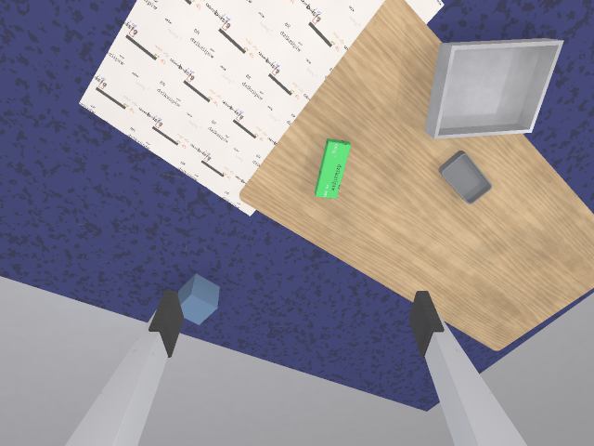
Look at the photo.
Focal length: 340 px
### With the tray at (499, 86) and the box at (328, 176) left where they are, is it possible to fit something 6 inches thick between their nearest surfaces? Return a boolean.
False

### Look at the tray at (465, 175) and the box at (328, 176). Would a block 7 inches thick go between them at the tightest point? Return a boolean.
False

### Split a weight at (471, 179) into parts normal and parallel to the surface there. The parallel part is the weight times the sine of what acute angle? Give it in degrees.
0°

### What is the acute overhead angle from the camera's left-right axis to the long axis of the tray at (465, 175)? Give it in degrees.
44°

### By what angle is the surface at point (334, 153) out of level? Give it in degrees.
0°

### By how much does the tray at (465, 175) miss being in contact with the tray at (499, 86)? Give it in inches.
1 inch

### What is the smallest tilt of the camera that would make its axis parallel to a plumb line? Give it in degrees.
33°

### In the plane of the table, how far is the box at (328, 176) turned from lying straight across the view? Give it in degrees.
80°

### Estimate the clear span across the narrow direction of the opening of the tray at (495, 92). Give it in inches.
3 inches

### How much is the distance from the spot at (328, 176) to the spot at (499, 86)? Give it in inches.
8 inches

